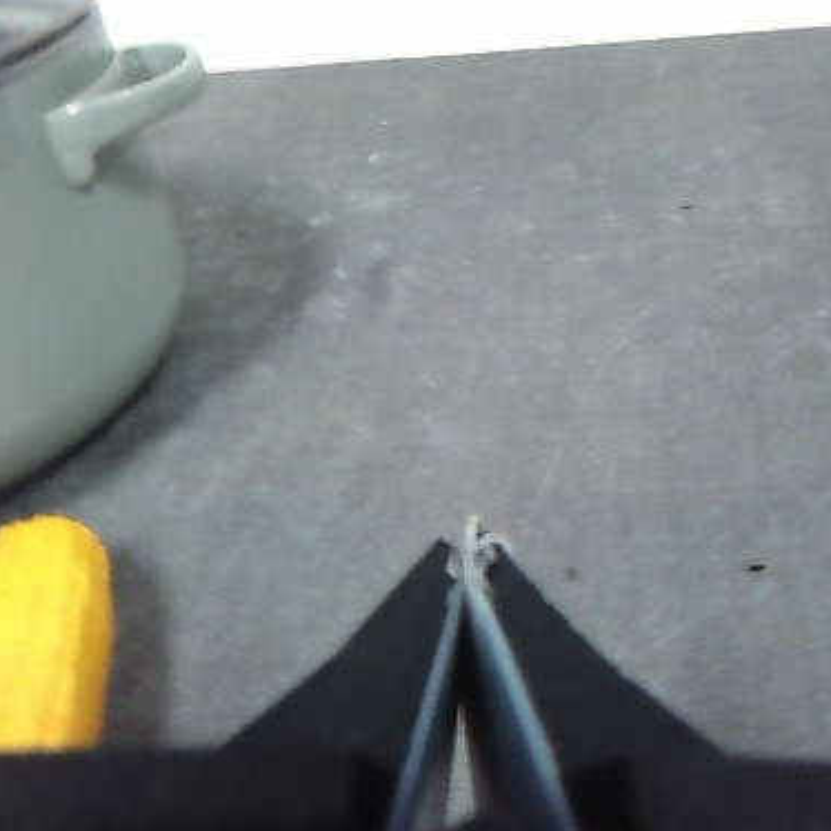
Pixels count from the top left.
<question>Is the pixel column number of the yellow corn lower than that of the image's centre column?</question>
<answer>yes</answer>
<question>Does a rightward nudge carry the yellow corn away from the centre or toward the centre of the image?</question>
<answer>toward the centre</answer>
